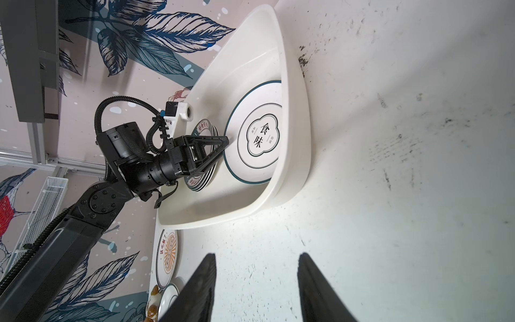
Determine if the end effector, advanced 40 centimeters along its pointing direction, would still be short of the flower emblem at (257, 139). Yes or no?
no
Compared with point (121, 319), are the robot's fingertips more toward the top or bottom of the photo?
top
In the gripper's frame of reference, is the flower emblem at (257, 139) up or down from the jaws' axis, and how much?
down: 3.9 centimeters
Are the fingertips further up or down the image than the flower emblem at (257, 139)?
down
